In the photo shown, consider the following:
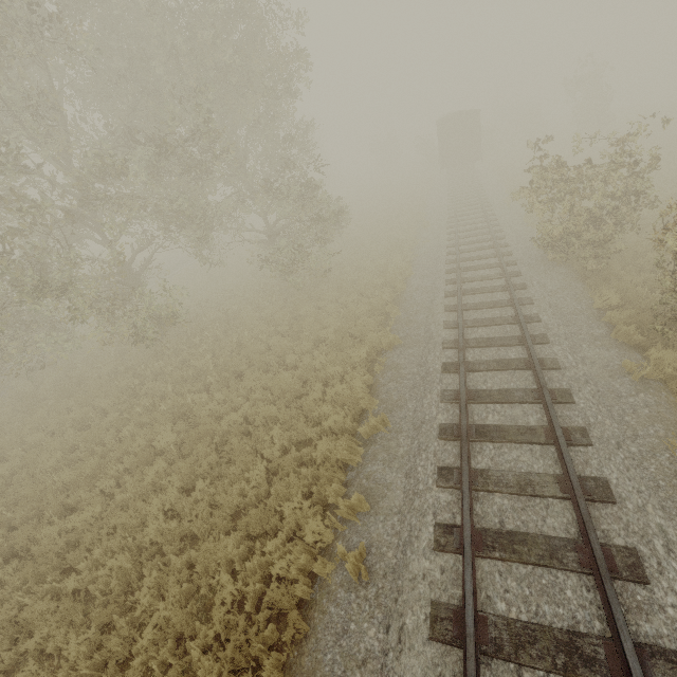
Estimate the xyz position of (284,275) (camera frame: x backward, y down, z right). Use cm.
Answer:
(-1538, -286, -248)

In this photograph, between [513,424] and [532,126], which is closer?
[513,424]

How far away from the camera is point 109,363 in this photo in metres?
14.5

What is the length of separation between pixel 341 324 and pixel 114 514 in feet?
28.2

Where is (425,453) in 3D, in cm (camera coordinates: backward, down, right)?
(-643, 218, 166)

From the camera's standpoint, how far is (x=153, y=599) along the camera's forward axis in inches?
225

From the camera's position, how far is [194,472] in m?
8.14

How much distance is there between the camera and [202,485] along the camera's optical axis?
24.2 ft

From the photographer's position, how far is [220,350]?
13.5 meters

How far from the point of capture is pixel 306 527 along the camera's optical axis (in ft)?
19.1

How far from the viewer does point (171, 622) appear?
212 inches

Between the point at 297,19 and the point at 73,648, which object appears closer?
the point at 73,648

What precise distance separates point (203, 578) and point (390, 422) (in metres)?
4.50

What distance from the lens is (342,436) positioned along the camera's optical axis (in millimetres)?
8102

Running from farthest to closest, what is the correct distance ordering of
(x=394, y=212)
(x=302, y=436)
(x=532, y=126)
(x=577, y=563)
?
(x=532, y=126) → (x=394, y=212) → (x=302, y=436) → (x=577, y=563)

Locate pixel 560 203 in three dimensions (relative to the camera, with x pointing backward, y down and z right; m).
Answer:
(-10.38, -4.14, 6.80)

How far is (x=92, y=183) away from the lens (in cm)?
1089

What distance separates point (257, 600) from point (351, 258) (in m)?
15.9

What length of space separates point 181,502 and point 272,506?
216cm

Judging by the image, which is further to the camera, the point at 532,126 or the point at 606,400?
the point at 532,126

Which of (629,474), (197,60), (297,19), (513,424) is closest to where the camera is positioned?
(629,474)

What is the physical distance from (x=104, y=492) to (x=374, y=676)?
7908 millimetres

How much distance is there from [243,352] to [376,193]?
30694 millimetres
